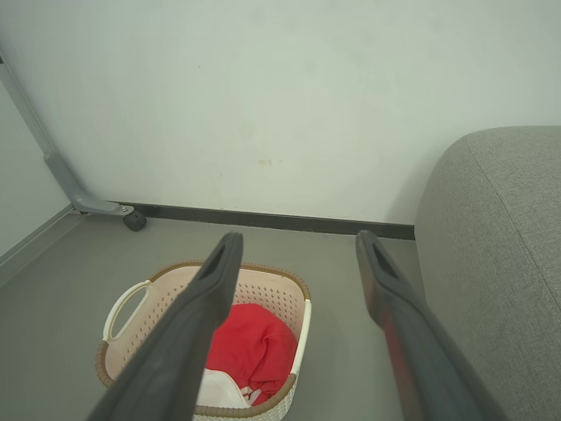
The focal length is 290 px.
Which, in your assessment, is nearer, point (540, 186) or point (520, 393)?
point (520, 393)

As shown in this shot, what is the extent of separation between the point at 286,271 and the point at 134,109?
54.9cm

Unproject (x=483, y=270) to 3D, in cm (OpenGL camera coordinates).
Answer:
(21.7, -6.3, -27.5)

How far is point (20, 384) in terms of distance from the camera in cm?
54.4

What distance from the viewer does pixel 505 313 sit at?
0.744 ft

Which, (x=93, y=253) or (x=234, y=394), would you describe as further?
(x=93, y=253)

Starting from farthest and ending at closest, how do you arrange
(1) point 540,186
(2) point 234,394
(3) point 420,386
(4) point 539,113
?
(4) point 539,113, (2) point 234,394, (1) point 540,186, (3) point 420,386

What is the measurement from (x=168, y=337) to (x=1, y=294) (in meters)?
0.973

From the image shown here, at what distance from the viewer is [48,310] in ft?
2.235

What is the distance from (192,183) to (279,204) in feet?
0.807

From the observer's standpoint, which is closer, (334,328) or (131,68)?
(334,328)

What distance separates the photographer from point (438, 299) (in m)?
0.377

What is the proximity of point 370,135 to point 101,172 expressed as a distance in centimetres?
76.7

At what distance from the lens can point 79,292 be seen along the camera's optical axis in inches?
28.20

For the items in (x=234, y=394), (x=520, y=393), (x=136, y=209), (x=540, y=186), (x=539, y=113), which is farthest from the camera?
(x=136, y=209)

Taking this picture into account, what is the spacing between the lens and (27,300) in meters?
0.717

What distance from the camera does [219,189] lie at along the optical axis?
0.793 meters

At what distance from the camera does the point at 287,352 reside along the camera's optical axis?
1.464 feet

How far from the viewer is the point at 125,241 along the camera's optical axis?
2.782 feet

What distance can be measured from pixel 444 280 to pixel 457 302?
5.3cm

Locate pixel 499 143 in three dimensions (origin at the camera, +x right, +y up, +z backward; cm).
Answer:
(31.8, 9.9, -38.3)

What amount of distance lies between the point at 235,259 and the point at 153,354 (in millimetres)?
41

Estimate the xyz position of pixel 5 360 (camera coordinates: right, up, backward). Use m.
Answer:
(-0.572, -0.310, -0.590)
